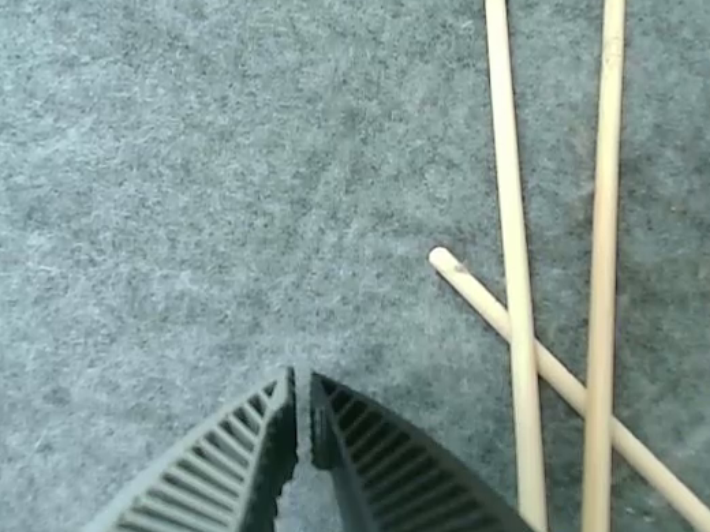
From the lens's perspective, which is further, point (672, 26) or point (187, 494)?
point (672, 26)

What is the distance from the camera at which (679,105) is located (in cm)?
17.1

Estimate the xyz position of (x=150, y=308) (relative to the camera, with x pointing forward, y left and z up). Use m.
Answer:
(0.151, 0.050, -0.011)

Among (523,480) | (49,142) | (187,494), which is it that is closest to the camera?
(187,494)

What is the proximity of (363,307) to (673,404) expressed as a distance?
0.08 meters

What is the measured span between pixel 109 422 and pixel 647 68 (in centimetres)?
16.9

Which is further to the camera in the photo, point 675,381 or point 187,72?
point 187,72

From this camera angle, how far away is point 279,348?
0.15m

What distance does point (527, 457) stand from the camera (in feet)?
0.46

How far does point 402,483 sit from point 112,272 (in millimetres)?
96

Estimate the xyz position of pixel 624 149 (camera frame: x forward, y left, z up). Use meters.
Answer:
(0.167, -0.072, 0.031)

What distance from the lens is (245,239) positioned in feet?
0.52

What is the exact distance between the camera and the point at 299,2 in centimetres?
17.7

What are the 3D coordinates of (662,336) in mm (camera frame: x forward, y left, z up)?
(153, -76, -17)

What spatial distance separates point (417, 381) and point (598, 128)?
82 mm

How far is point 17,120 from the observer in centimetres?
16.5

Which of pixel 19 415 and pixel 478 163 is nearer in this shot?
pixel 19 415

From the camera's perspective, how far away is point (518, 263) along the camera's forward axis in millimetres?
153

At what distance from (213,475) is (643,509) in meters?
0.10

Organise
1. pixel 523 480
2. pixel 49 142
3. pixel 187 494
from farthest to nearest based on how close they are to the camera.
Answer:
pixel 49 142
pixel 523 480
pixel 187 494

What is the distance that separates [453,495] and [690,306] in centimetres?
9.8

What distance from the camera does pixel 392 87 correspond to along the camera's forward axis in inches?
6.71

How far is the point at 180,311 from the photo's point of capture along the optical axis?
151 mm
